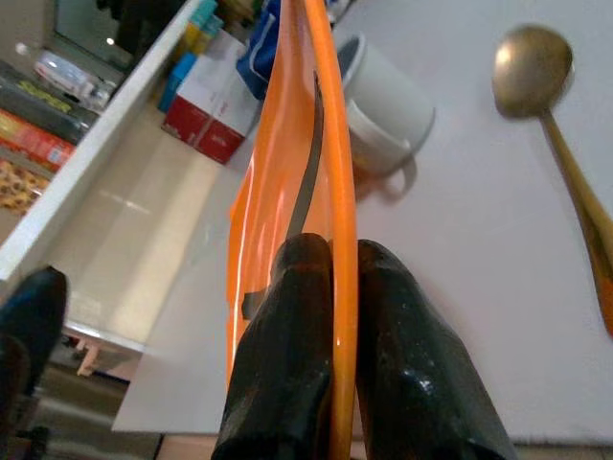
Question: In this picture, how far from the camera is the surface at [471, 187]? Tell me briefly.
Answer: Depth: 21.6 cm.

Question: What is the true 3D distance from the surface at [345, 284] to the brass-coloured metal spoon seen at [547, 116]? Tell me briefly.
Answer: roughly 17.9 cm

Question: If I drew a straight line from the surface at [592, 277] to the surface at [244, 14], how long would it be? Tell me briefly.
Answer: Looks like 113.9 cm.

Question: Which one is closer to the lens, the brass-coloured metal spoon seen at [547, 116] or the surface at [592, 277], in this image? Tell me briefly.
Answer: the surface at [592, 277]

